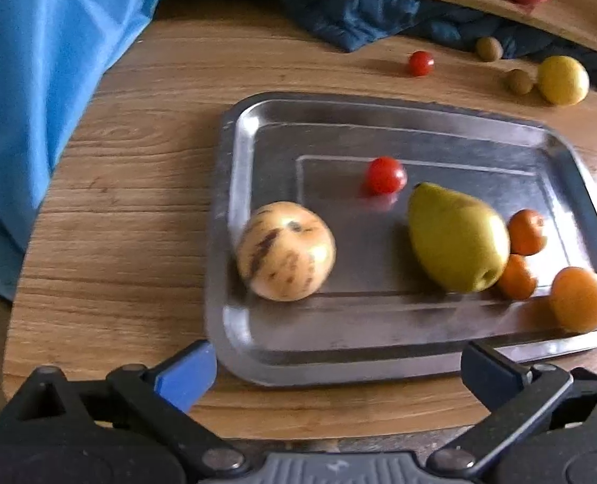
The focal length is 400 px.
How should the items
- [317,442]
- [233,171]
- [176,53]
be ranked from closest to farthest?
[317,442]
[233,171]
[176,53]

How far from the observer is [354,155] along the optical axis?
27.0cm

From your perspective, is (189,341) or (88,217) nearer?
(189,341)

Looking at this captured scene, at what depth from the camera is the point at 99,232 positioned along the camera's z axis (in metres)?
0.228

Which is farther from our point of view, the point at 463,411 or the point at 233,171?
the point at 233,171

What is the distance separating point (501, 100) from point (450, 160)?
11.8 cm

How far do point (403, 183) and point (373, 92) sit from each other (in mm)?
105

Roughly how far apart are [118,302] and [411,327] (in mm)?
168

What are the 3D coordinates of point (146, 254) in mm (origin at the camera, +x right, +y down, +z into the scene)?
(-91, 7, 224)

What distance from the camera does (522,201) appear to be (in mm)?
266

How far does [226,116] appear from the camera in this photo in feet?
0.858

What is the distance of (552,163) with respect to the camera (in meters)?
0.289

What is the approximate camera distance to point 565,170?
283mm

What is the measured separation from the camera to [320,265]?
0.625ft

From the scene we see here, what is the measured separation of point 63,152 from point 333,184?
0.205 m

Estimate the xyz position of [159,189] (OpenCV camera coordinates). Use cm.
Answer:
(-9.2, -3.5, 24.7)

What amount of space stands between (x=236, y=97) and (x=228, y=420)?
0.230 meters

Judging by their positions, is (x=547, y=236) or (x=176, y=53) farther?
(x=176, y=53)

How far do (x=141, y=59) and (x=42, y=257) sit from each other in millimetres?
199

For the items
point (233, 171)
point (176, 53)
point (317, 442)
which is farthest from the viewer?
point (176, 53)

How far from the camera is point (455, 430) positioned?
187 mm

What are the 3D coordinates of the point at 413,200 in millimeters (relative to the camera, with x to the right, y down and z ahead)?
(68, -25, 225)

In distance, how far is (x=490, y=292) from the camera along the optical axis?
226 millimetres
